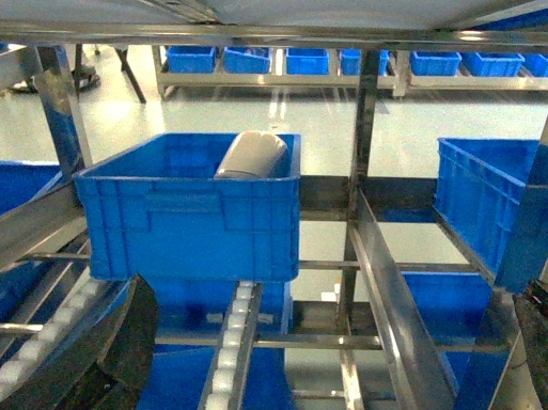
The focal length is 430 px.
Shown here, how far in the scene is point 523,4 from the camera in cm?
22.2

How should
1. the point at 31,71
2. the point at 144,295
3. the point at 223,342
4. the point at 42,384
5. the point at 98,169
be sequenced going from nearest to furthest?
1. the point at 42,384
2. the point at 144,295
3. the point at 223,342
4. the point at 98,169
5. the point at 31,71

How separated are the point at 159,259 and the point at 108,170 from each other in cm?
18.9

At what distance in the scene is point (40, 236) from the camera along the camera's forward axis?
884 millimetres

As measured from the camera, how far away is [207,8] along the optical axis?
304mm

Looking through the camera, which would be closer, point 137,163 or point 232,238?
point 232,238

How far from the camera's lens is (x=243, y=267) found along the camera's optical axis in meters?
0.640

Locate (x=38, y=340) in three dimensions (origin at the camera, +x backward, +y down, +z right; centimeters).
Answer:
(-53.4, 16.2, -28.1)

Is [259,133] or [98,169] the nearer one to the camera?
[98,169]

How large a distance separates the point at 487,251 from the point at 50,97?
912 mm

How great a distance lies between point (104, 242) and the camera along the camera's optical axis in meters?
0.637

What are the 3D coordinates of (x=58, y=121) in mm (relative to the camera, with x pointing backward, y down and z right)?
(-957, -181, -463)

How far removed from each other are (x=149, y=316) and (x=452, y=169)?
0.878m

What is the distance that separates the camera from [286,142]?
94.8 cm

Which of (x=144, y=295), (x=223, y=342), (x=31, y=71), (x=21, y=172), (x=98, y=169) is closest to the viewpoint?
(x=144, y=295)

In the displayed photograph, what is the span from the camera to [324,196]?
1029mm

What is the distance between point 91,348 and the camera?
0.080 meters

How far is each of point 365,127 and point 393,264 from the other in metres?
0.379

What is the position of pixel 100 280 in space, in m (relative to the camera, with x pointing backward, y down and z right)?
(-0.670, 0.114, -0.261)

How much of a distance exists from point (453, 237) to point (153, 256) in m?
0.595

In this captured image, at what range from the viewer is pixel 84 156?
1001mm

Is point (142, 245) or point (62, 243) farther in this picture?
point (62, 243)

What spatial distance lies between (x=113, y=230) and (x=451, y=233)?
648 millimetres
